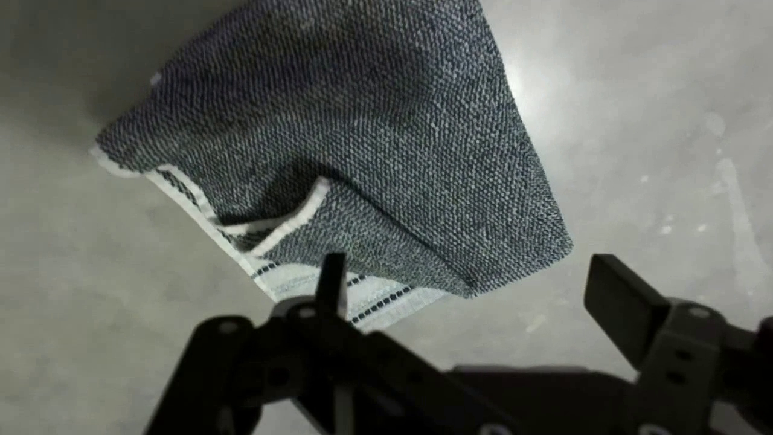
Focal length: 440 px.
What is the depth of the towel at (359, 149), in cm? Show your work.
Actual size: about 23.4 cm
Endpoints: (189, 214), (511, 92)
Size in the image = sqrt((511 - 189)^2 + (214 - 92)^2) = 344 px
Depth = focal length * actual size / size in the image = 440 * 23.4 / 344 = 29.9 cm
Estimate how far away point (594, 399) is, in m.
0.087
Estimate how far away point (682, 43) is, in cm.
29.2
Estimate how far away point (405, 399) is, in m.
0.079
